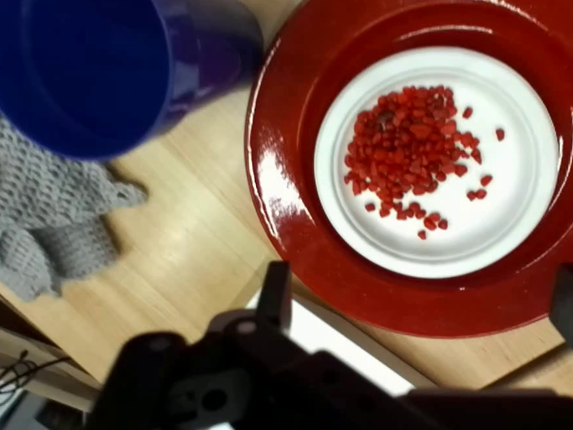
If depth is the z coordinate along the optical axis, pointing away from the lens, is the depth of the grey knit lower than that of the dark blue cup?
no

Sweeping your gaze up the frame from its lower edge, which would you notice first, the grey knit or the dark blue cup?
the grey knit

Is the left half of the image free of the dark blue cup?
no

